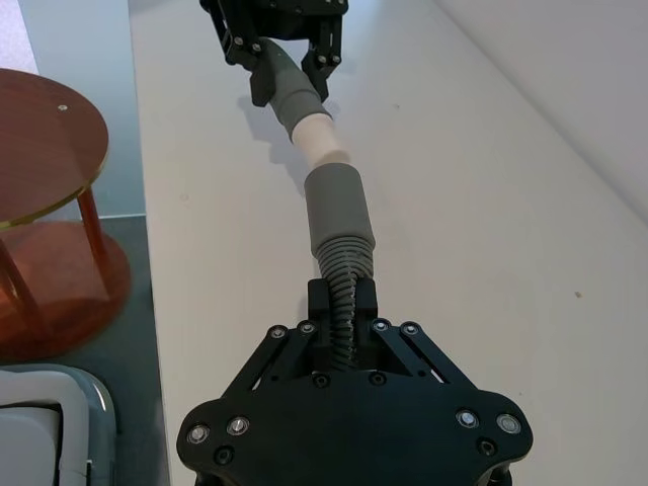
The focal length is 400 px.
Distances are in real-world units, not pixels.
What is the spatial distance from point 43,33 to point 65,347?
3.120 feet

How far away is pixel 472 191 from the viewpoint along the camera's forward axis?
0.368 meters

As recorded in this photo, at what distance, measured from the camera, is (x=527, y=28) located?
0.562m

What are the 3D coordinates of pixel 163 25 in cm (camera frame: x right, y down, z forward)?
(-18.6, -24.8, 45.0)

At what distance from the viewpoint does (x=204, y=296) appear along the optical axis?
0.267 metres

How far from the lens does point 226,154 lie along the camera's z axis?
1.136 feet

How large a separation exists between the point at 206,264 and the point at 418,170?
0.711 feet

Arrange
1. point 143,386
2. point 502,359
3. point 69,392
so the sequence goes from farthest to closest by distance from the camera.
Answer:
1. point 143,386
2. point 69,392
3. point 502,359

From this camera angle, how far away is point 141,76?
392 mm

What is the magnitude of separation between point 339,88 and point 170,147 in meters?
0.206

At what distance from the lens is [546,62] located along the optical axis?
0.545m

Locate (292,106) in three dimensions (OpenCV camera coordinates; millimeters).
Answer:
(-21, -84, 244)

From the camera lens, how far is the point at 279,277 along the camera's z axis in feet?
0.928

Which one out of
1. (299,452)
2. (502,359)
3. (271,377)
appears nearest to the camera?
(299,452)

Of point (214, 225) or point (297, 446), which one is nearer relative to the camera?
point (297, 446)

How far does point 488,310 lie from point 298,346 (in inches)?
7.79

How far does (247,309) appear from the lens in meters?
0.266

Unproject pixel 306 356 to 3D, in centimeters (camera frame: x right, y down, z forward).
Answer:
(-0.7, 4.2, 14.7)

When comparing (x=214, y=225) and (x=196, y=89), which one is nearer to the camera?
(x=214, y=225)

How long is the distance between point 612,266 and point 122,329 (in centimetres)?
123.6

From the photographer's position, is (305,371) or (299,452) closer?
(299,452)

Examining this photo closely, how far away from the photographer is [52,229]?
1277 millimetres

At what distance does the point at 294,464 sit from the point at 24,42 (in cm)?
154.8
